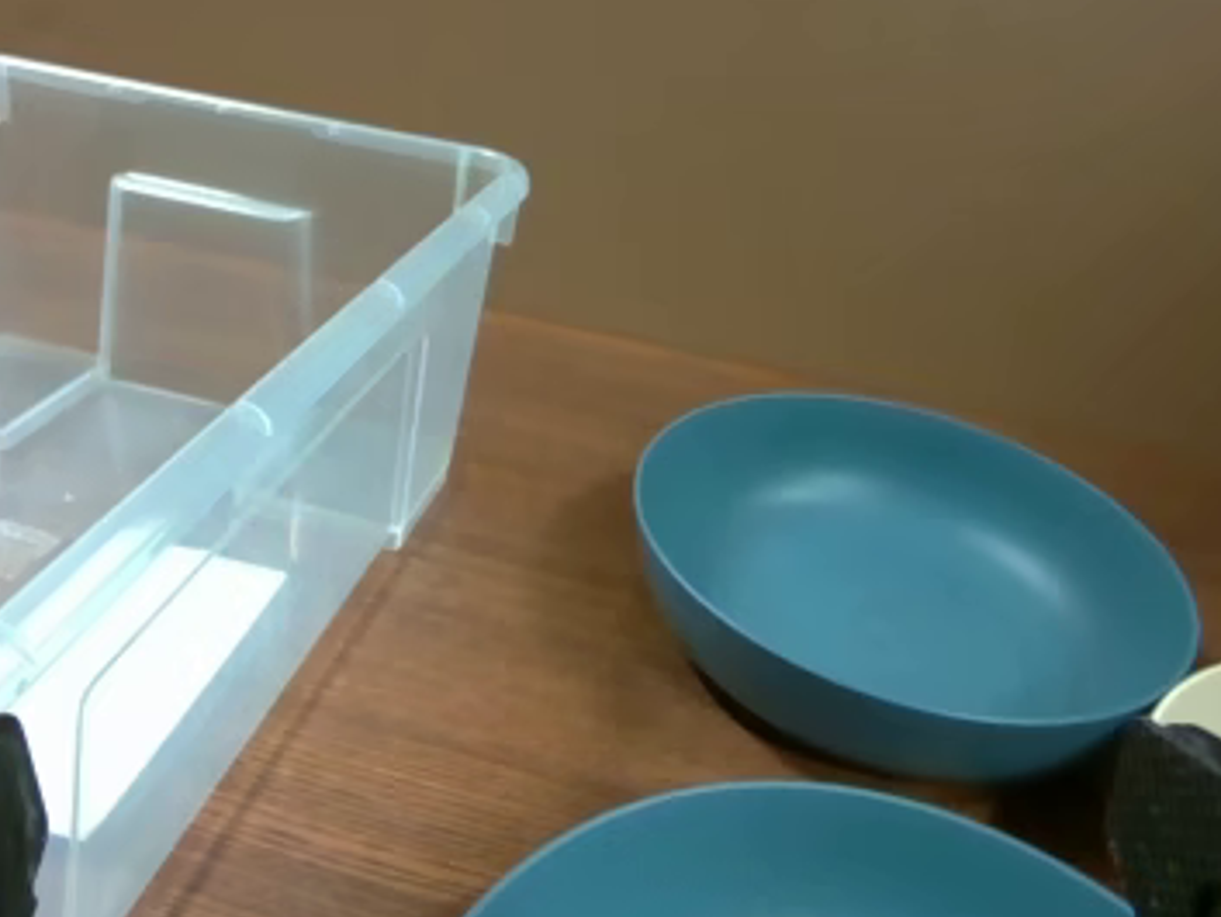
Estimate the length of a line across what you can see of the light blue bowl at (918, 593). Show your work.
Actual size: about 18.9 cm
Opposite edges: (634, 490), (1162, 688)
Size in the image = sqrt((1162 - 634)^2 + (688 - 490)^2) = 564 px
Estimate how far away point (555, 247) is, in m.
0.633
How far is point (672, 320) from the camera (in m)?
0.637
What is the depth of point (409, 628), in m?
0.395
